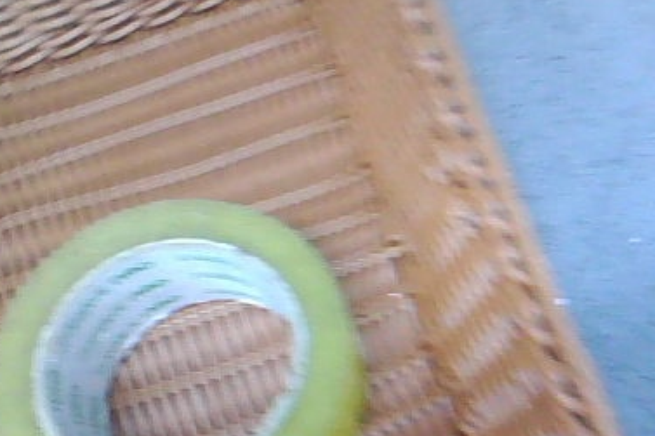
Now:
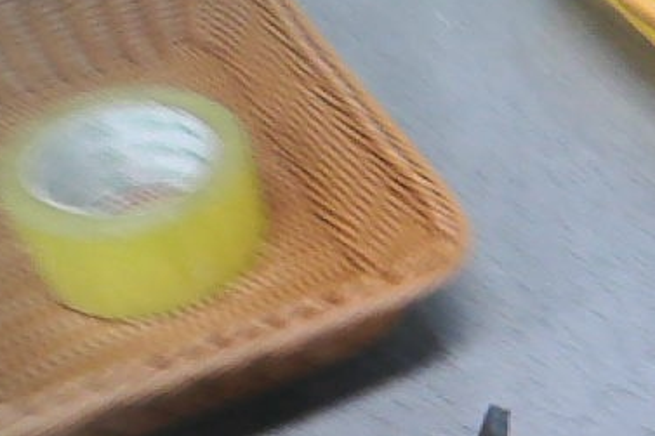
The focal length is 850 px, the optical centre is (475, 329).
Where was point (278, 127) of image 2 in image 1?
[381, 194]
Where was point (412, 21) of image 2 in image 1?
out of view
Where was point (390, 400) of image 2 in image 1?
out of view
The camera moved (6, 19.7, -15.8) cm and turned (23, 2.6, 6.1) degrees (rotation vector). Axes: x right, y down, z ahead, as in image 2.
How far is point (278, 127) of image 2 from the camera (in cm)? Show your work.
Same point in image 1: (381, 194)
Lens distortion: small
With the camera's turn undone = (381, 194) rotated by (-23, -2.6, -6.1) degrees = (343, 554)
Parallax in y = 554 − 127 = 427 px
Pixels from centre = 554 − 329 = 225 px
Depth = (focal length × move down − pixels from centre × move ahead) / parallax = (850 × 19.7 − 225 × (-15.8)) / 427 = (16745 − (-3555)) / 427 = 20300 / 427 = 47.5 cm
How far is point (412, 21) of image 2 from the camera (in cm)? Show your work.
Same point in image 1: out of view, so can't triangulate
Depth ≈ 60.4 cm
